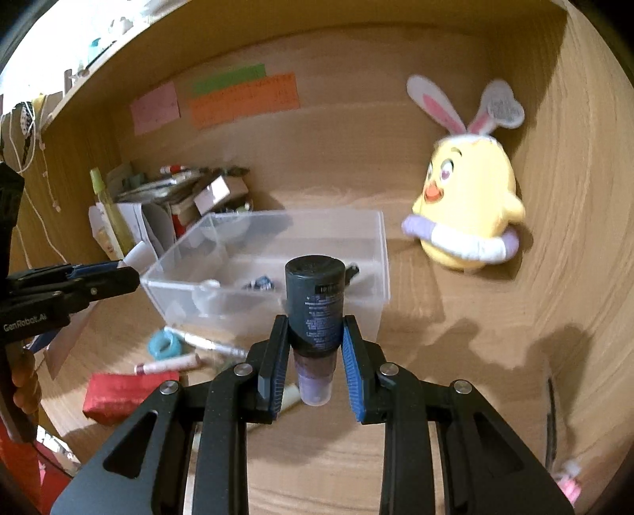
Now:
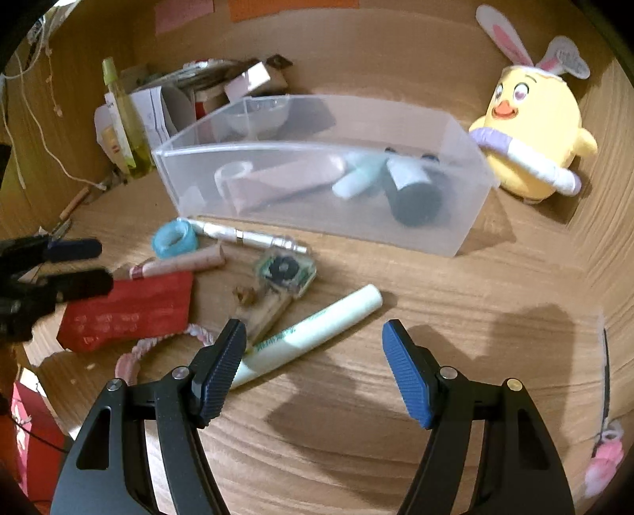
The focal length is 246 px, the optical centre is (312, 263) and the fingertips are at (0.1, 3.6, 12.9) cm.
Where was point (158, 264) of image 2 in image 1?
[154, 364]
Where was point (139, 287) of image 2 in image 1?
[142, 381]
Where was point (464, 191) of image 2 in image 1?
[363, 315]
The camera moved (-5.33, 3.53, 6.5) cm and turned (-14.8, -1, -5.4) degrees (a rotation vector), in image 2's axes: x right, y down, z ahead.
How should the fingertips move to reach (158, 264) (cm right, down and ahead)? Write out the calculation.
Same point in image 1: (154, 364)
Lens distortion: too large to triangulate
Estimated depth ~ 16.2 cm
Right of the camera ~ -11.9 cm
Down from the camera ~ 0.1 cm
Offset = (right, down, depth) - fingertips = (-11.9, 0.1, 16.2) - (0.1, 3.6, 12.9) = (-12.0, -3.5, 3.3) cm
Would the fingertips close on that exact spot? no
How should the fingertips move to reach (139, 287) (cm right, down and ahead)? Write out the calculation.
Same point in image 1: (142, 381)
Lens distortion: too large to triangulate
Estimated depth ~ 14.7 cm
Right of the camera ~ -12.7 cm
Down from the camera ~ 1.8 cm
Offset = (right, down, depth) - fingertips = (-12.7, 1.8, 14.7) - (0.1, 3.6, 12.9) = (-12.8, -1.8, 1.8) cm
Would the fingertips close on that exact spot? no
